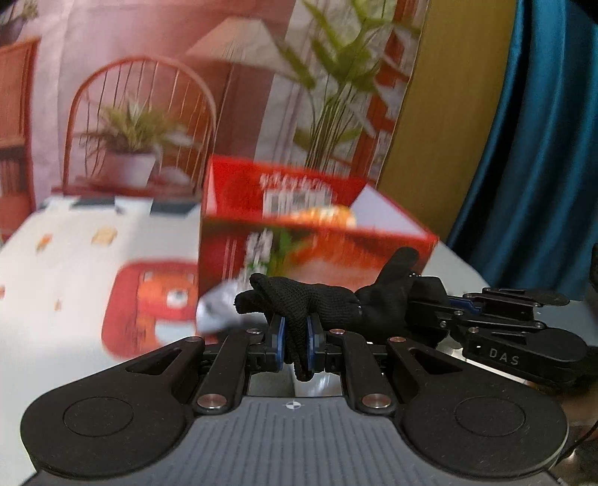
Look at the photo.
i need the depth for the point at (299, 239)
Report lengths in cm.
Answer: about 28.5 centimeters
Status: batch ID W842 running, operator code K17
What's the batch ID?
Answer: W842
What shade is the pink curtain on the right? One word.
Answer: Blue
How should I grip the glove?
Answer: Pinch a fold of the fabric gently but firmly so it doesn't slip or snag.
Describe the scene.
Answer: A black glove is at the jaws of a dark gripper, with a second gripper reaching in from the right. Behind them, an open red box sits on a pale surface with cartoon pictures. The backdrop shows a wooden chair, a lamp and plants, next to a long curtain.
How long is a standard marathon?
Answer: A standard marathon is about 42.2 kilometres long.
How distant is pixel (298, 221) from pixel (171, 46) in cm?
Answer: about 54.7 centimeters
